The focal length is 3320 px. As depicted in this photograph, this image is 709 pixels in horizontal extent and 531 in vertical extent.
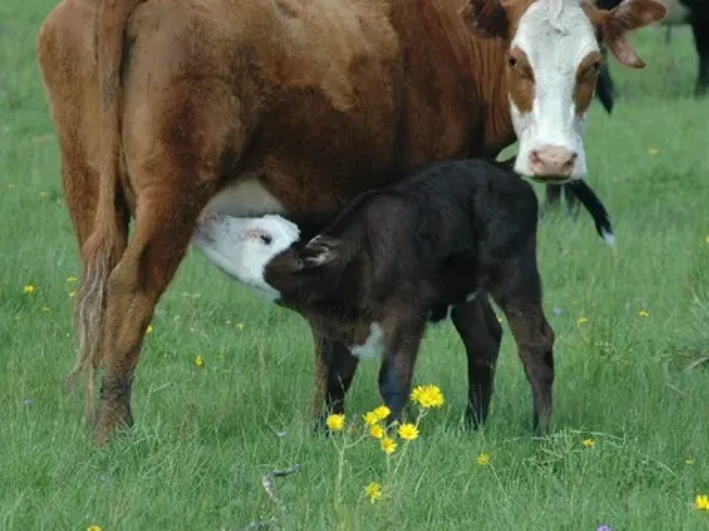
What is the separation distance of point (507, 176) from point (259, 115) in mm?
1119

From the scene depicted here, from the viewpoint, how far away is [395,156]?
1186 cm

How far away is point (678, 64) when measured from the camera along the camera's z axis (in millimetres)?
35737

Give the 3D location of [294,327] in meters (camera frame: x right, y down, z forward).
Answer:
(-0.28, 0.29, 15.26)

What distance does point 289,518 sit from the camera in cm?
880

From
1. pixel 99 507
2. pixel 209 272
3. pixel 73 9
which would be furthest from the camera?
pixel 209 272

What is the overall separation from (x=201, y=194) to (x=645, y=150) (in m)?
14.9

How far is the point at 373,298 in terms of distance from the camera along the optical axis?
434 inches

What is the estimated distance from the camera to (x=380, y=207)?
1110 cm

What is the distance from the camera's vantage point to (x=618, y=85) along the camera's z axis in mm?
32795

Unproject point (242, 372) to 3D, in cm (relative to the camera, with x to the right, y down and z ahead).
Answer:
(-44, 42, 1303)

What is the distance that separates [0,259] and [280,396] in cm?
458

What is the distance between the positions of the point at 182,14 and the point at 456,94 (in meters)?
1.81

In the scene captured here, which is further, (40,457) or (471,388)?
(471,388)

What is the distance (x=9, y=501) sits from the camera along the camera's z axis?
9.05m

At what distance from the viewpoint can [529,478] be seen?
10.1 metres

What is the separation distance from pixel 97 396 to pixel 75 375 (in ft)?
1.17

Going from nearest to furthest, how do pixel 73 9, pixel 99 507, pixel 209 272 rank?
pixel 99 507
pixel 73 9
pixel 209 272

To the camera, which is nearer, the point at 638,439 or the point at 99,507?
the point at 99,507

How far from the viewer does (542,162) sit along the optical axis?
1131 centimetres

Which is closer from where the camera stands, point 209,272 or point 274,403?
point 274,403

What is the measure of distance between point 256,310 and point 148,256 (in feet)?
17.5

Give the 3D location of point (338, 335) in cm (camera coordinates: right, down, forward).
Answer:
(-5, 24, 1127)
